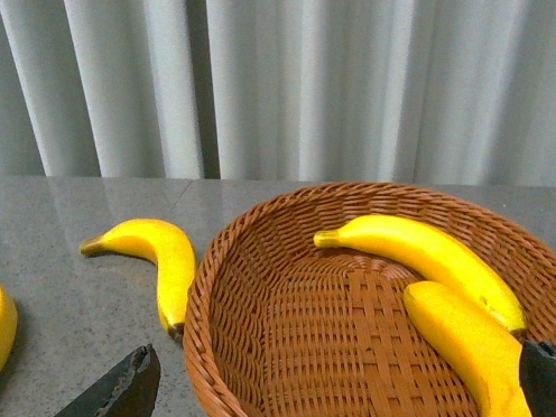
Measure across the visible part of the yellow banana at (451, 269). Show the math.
Actual size ≈ 15.7 cm
Edge pixels: (346, 224), (516, 297)
Apparent size = √((516 - 346)² + (297 - 224)²) = 185 px
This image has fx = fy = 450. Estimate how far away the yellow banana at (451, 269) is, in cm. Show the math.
Depth = focal length × actual size / apparent size = 450 × 15.7 / 185 = 38.2 cm
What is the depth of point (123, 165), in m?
0.655
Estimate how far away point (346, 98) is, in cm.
61.6
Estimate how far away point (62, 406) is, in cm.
28.5
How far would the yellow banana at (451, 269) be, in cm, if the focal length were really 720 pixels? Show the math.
Depth = focal length × actual size / apparent size = 720 × 15.7 / 185 = 61.1 cm
